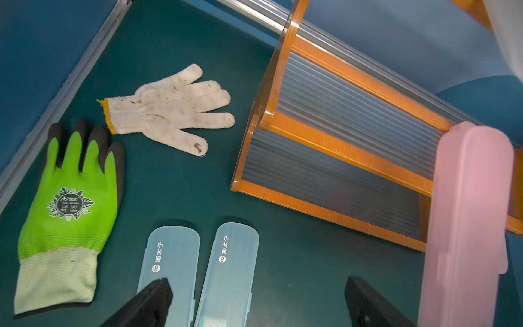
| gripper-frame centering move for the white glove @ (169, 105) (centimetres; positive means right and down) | (-15.8, -4.7) |
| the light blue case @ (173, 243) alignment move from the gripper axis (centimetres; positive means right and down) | (-12.6, 11.9) |
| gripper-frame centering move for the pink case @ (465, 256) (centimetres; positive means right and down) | (15.8, 2.5) |
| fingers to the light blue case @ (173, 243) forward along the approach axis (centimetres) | 13.9 |
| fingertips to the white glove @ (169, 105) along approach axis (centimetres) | 28.2 |
